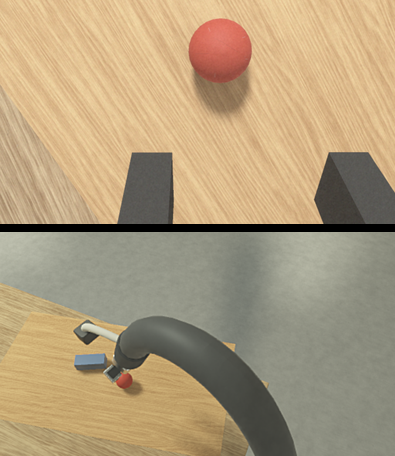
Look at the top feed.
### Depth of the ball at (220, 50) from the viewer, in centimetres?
20.7 centimetres

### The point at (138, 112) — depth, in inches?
10.0 inches

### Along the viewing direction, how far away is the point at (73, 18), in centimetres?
23.9 centimetres

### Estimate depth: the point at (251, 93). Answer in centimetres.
25.7 centimetres

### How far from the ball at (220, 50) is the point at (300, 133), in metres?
0.104 metres

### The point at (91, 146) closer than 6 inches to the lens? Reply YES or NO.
NO

